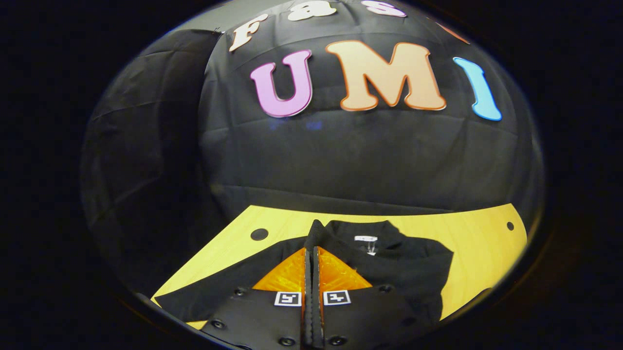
> I want to know how far the black jacket at (409, 263) is from the camera. I need it in inches. Format: JSON
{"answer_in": 9.3}
> Distance of point (372, 171) from the lens, in inches? Format: JSON
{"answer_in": 20.1}
> From the camera, how far is point (347, 203), in inches? Format: JSON
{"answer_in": 23.9}
> the depth at point (219, 177), in inches? Format: JSON
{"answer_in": 32.0}
> Depth ordering question: point (417, 109) in front of point (233, 116) relative to the camera? Format: JSON
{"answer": true}
> For this image, determine the depth of point (231, 235). I need it in inches. Format: JSON
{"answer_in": 15.8}
